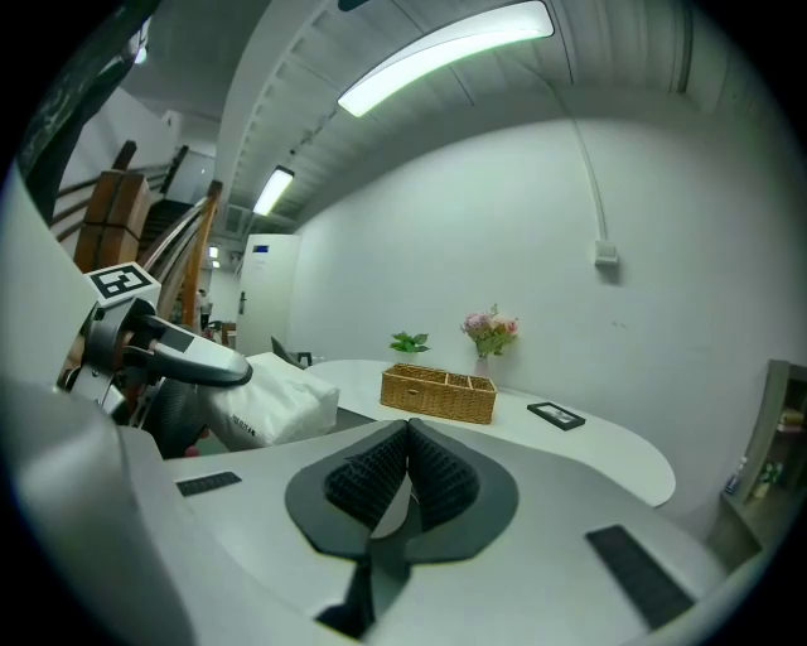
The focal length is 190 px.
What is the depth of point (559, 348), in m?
0.67
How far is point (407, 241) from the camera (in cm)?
123.4
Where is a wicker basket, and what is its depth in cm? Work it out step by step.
Pixel: (416, 389)
Edges: (382, 383), (494, 403)
Size in pixels = sqrt((494 - 382)^2 + (403 - 383)^2) = 114 px
Real size ≈ 32.1 cm
Depth = focal length * real size / size in pixels = 190 * 32.1 / 114 = 53.5 cm
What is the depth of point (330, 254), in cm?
192.8
